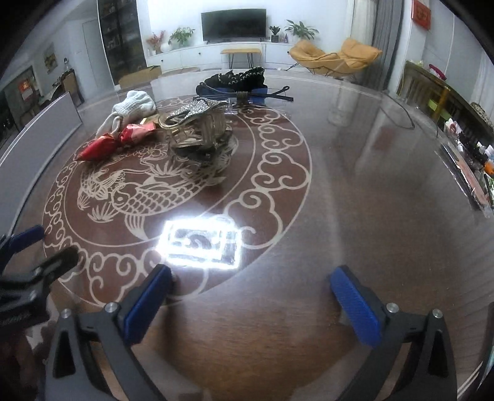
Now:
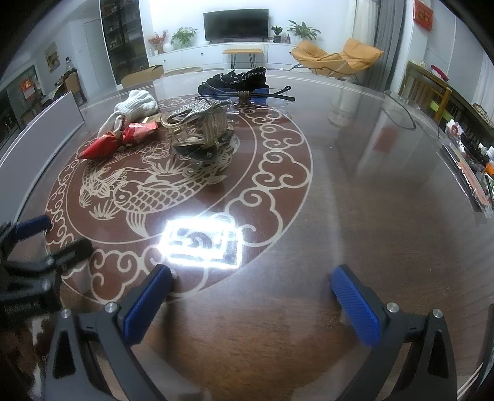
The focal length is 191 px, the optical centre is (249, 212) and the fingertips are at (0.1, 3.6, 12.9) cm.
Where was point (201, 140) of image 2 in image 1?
[199, 141]
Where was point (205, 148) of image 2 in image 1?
[204, 149]
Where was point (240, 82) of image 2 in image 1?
[238, 82]
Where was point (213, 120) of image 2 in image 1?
[211, 120]
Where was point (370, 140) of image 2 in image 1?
[369, 139]
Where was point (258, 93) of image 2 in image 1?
[256, 93]
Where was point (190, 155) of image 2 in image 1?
[188, 156]
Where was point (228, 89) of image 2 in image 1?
[226, 90]
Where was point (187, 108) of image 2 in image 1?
[185, 109]
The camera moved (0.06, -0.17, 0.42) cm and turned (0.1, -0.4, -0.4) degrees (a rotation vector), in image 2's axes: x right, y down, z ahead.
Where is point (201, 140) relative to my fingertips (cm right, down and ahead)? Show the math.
In image 1: (199, 141)
Lens distortion: small
With the camera's turn undone = (199, 141) rotated by (-0.1, 0.4, 0.4) degrees = (201, 141)
Parallax in y = 141 - 140 = 1 px, too small to triangulate
Estimated depth ≈ 15.7 cm
Right of the camera ≈ -4.3 cm
Down from the camera ≈ -6.5 cm
Offset = (right, down, depth) - fingertips = (-4.3, -6.5, 15.7) - (0.1, 3.6, 12.9) = (-4.4, -10.1, 2.8) cm
Between the fingers? no
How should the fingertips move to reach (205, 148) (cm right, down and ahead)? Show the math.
In image 1: (204, 149)
Lens distortion: small
With the camera's turn undone = (204, 149) rotated by (-0.1, 0.4, 0.4) degrees = (206, 149)
Parallax in x = 206 - 205 = 1 px, too small to triangulate
Estimated depth ≈ 16.3 cm
Right of the camera ≈ -3.9 cm
Down from the camera ≈ -5.8 cm
Offset = (right, down, depth) - fingertips = (-3.9, -5.8, 16.3) - (0.1, 3.6, 12.9) = (-4.0, -9.4, 3.4) cm
Between the fingers? no
